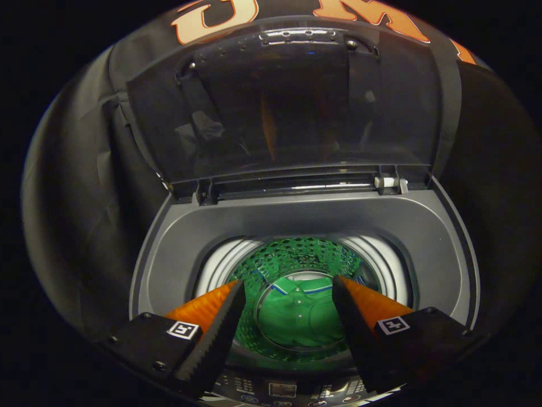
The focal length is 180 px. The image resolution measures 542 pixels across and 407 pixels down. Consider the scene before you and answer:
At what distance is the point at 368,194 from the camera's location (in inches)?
6.31

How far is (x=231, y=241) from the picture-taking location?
22.5cm

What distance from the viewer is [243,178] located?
0.636ft

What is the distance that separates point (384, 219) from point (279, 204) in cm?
11.4

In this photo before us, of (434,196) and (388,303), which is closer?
(388,303)

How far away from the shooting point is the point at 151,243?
16.9 cm

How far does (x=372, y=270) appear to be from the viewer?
17.9cm

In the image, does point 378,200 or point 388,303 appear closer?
point 388,303

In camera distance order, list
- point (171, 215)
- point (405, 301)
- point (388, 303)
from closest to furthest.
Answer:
1. point (388, 303)
2. point (405, 301)
3. point (171, 215)

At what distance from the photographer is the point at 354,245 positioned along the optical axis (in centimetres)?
19.4

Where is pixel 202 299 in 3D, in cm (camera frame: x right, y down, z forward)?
(-4.7, 7.3, 10.2)

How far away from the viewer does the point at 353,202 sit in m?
0.160

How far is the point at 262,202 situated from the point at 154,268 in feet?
0.455

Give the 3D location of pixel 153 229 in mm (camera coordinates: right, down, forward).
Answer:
(-135, 31, 178)

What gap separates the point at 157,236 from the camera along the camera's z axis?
176 millimetres

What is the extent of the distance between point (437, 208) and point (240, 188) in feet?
0.687

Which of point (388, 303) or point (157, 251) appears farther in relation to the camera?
point (157, 251)

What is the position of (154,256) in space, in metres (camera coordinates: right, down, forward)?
(-0.123, 0.060, 0.158)

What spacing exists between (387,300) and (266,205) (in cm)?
13.6

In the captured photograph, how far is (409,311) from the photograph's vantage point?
0.063 m

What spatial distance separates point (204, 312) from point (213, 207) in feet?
0.397

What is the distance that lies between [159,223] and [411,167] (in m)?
0.289

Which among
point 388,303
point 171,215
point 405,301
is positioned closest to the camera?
point 388,303
